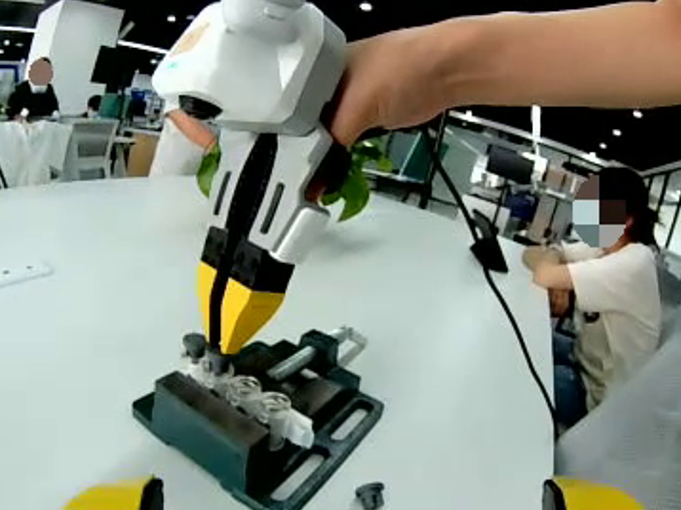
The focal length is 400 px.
### Which of these is closer to the viewer: pixel (x=381, y=56) or pixel (x=672, y=396)?
pixel (x=381, y=56)

### Which of these is closer to the viewer: pixel (x=158, y=286) or pixel (x=120, y=480)?
pixel (x=120, y=480)

### Which of these is closer to the viewer: pixel (x=107, y=375) or pixel (x=354, y=292)?
pixel (x=107, y=375)

### I want to know how far pixel (x=158, y=286) is from pixel (x=672, y=396). No need to be exact.
around 21 inches

### camera to pixel (x=525, y=223) distance pls
No need to be exact.
around 184 inches

### What's the as-the-crow-flies distance from pixel (x=120, y=480) to pixel (x=354, y=292)? No need to be exact.
around 17 inches

